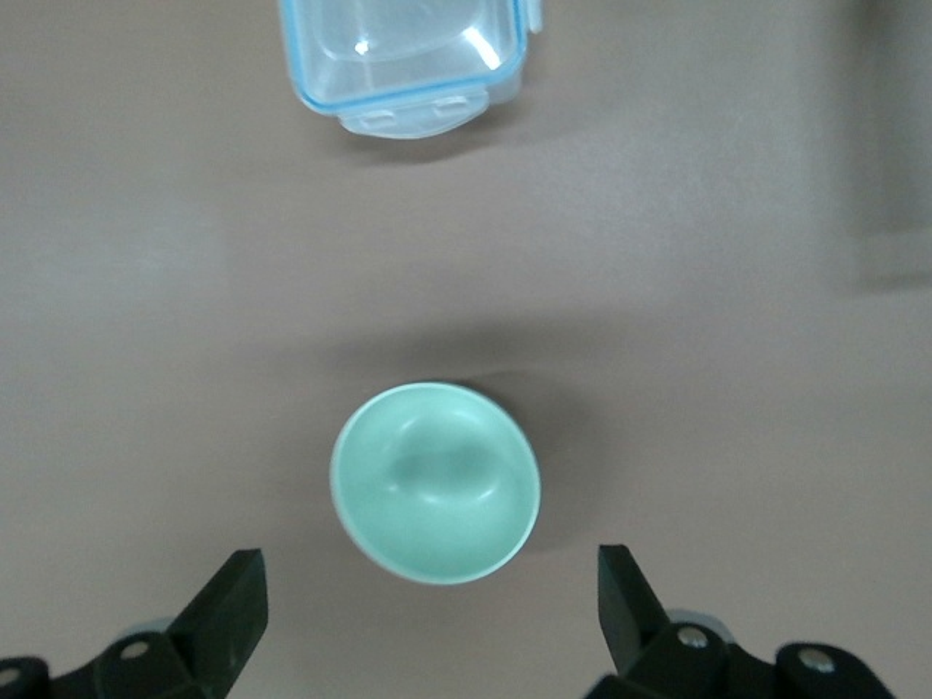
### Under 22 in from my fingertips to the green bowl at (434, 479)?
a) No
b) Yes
b

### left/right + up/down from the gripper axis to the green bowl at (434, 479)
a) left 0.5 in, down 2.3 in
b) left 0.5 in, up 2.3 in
a

